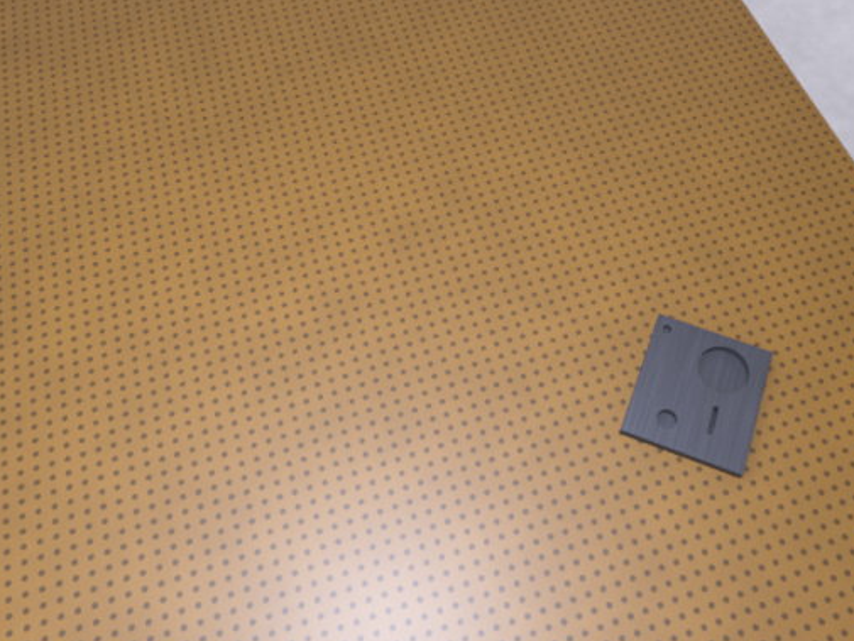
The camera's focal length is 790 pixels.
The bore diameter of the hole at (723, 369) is 4.2 centimetres.
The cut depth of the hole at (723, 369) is 0.8 centimetres.
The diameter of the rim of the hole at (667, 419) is 1.6 centimetres.
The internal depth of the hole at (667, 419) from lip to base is 0.8 centimetres.
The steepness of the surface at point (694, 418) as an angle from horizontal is 0°.
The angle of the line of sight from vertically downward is 27°.
